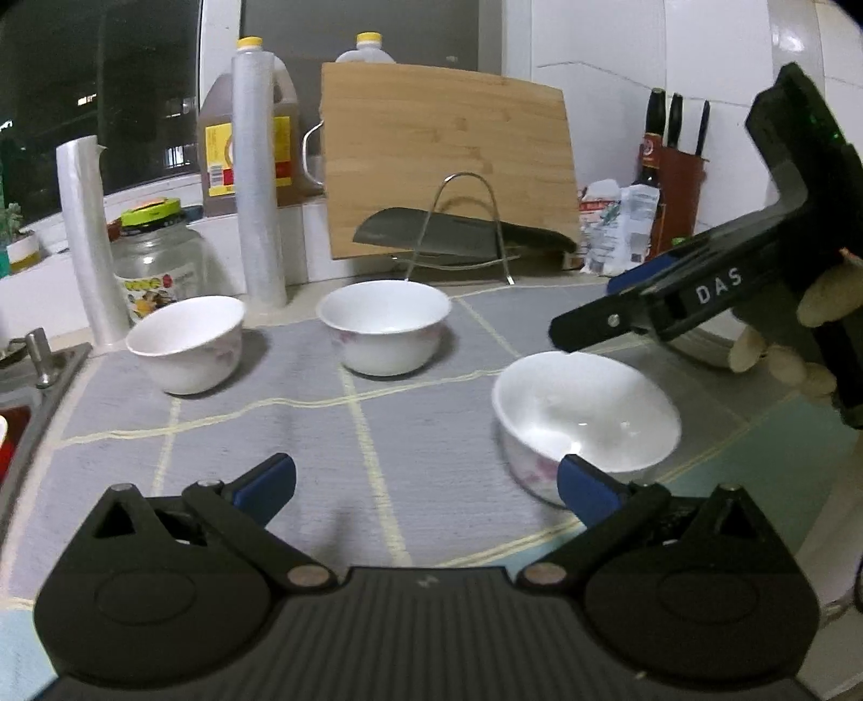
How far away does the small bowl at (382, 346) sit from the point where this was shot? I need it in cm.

Approximately 29.0 cm

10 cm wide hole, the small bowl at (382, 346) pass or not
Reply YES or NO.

YES

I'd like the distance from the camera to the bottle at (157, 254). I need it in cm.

Approximately 33.6 cm

